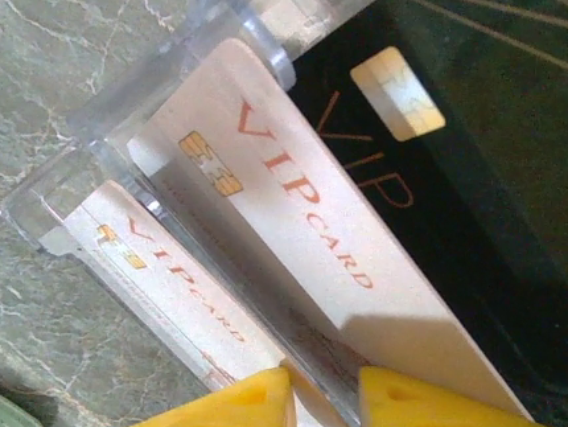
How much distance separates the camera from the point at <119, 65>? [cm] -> around 12.1cm
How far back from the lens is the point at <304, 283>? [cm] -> around 8.1cm
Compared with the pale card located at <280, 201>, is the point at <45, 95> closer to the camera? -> no
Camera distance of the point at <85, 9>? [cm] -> around 11.7cm
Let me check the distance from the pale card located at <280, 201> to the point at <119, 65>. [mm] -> around 69mm
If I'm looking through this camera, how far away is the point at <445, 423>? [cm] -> around 7.0cm
